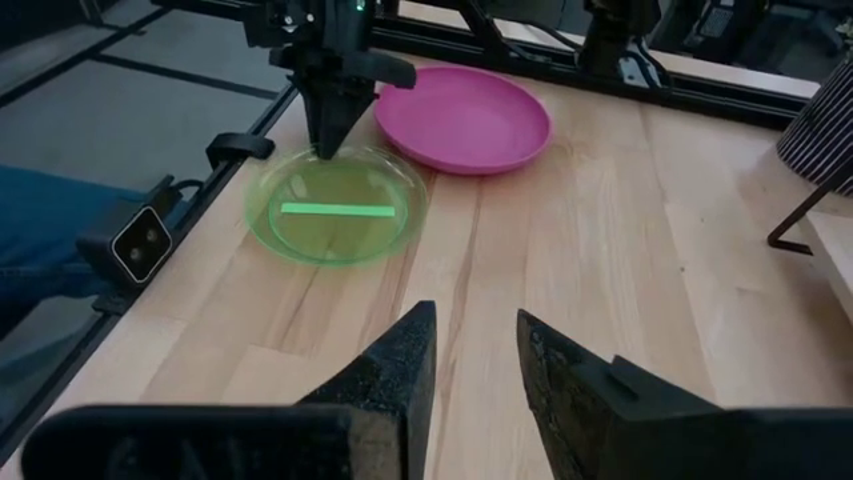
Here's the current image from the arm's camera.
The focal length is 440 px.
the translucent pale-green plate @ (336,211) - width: 15.8 cm
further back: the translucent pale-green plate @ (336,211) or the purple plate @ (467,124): The purple plate
